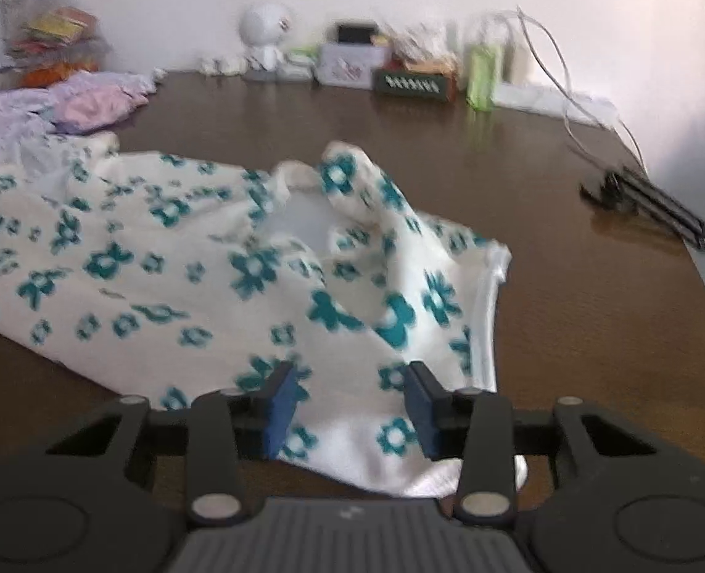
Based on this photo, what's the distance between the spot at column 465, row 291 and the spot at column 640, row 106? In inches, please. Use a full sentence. The real-world distance between the spot at column 465, row 291 and the spot at column 640, row 106 is approximately 22.7 in.
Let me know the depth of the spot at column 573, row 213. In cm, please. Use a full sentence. The camera sees the spot at column 573, row 213 at a depth of 34.2 cm.
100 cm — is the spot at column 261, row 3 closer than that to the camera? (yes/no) Yes
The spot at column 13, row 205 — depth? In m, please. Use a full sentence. The spot at column 13, row 205 sits 0.280 m from the camera.
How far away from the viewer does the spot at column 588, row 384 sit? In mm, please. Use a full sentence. Measured from the camera, the spot at column 588, row 384 is 202 mm away.
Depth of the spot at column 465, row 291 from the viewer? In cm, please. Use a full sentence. Measured from the camera, the spot at column 465, row 291 is 24.0 cm away.
